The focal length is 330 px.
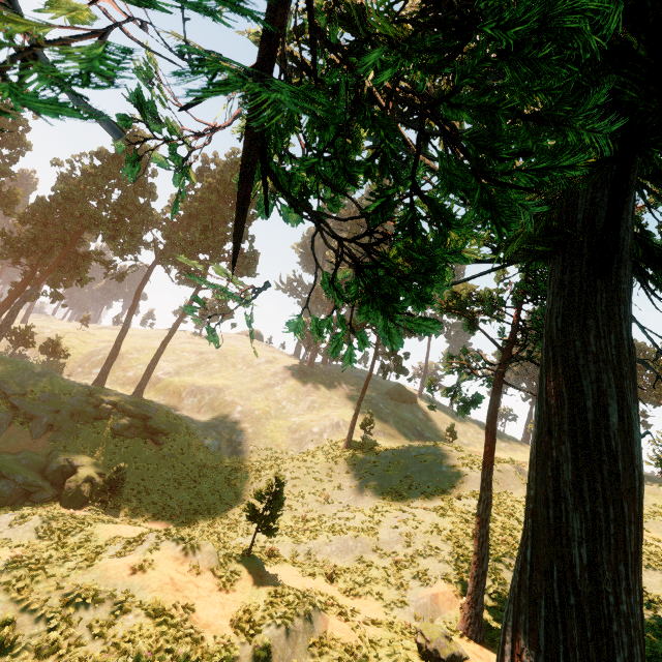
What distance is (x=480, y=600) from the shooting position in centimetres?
1271

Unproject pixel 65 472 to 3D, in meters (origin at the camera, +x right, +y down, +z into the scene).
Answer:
(-19.64, 10.45, 24.50)

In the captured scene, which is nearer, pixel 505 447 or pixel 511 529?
pixel 511 529

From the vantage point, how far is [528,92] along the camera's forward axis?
5.26 feet

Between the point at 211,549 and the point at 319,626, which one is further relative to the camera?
the point at 211,549

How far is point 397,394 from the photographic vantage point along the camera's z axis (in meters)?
59.2

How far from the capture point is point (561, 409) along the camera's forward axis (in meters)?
5.18

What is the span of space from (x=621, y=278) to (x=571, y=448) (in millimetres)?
2975

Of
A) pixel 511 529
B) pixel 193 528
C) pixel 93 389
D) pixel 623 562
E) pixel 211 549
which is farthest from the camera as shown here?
pixel 93 389

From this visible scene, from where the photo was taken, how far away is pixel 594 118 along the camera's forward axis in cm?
159

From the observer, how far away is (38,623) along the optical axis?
9.16 m

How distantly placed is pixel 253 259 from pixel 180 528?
32828mm

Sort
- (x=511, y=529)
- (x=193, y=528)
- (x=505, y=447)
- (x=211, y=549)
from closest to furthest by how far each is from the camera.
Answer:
(x=211, y=549) < (x=511, y=529) < (x=193, y=528) < (x=505, y=447)

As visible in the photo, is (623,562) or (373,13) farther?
(623,562)

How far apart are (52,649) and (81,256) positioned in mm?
39188

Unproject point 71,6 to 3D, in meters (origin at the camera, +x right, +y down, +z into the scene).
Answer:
(-0.73, -0.92, 0.94)

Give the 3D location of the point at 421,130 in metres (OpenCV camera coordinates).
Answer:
(0.46, -1.02, 1.68)

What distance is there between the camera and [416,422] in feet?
173

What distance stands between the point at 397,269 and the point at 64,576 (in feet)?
47.6

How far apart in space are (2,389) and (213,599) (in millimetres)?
28701

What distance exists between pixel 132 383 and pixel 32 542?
3532 centimetres

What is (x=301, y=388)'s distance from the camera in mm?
53375

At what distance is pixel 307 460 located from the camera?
31.5 meters
